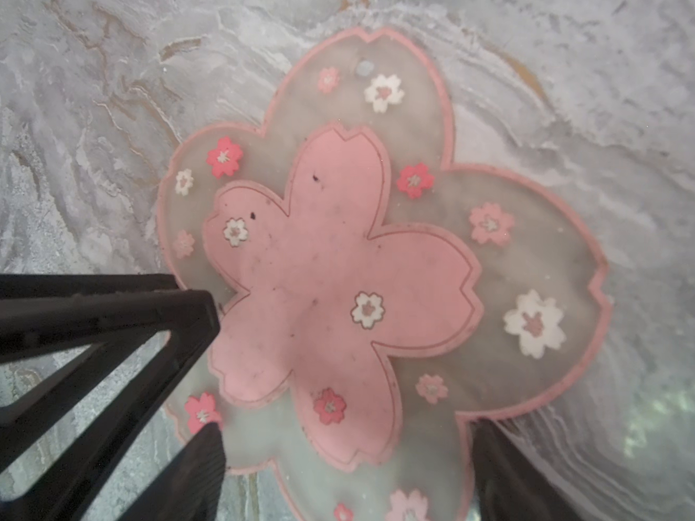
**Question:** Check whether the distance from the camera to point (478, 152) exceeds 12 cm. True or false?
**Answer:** False.

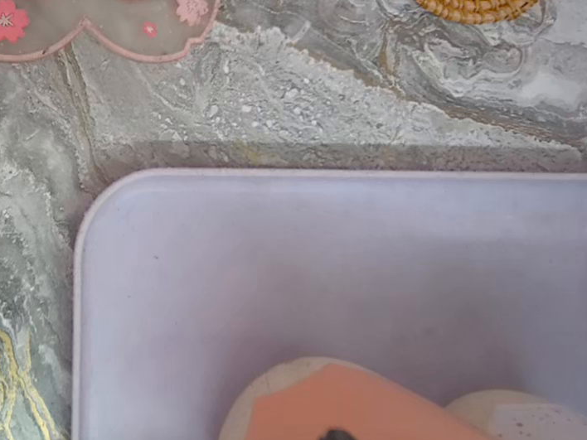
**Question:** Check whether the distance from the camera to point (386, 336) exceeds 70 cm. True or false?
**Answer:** False.

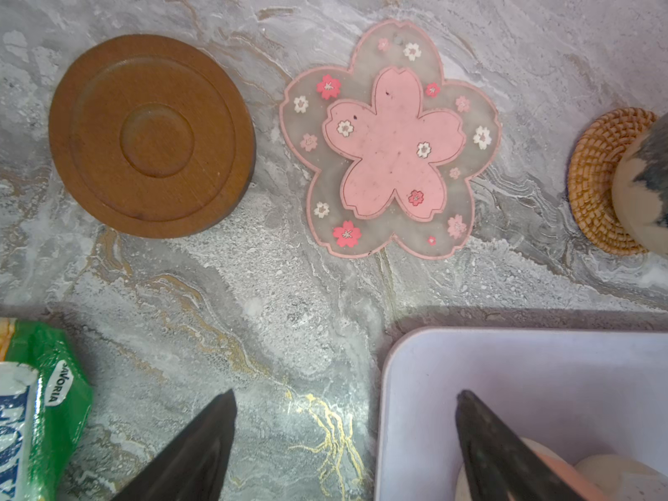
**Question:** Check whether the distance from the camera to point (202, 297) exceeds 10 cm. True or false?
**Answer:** True.

